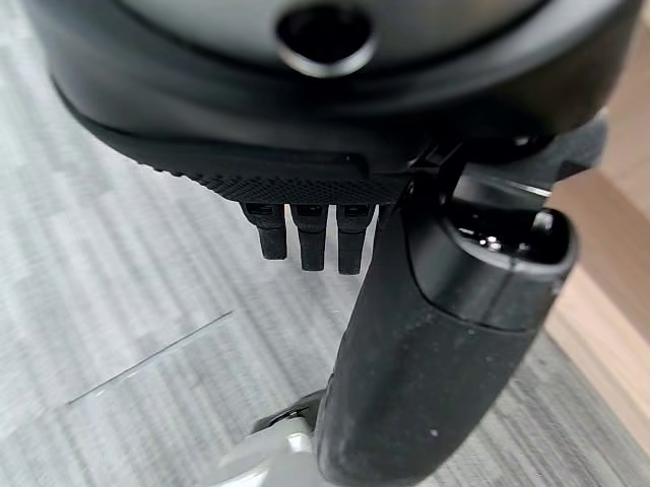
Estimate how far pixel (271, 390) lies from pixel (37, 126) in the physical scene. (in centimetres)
76 centimeters.
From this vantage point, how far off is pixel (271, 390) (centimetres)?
55 centimeters.
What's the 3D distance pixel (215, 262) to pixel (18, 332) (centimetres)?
36 centimeters.
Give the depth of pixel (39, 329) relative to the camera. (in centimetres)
55 centimeters.
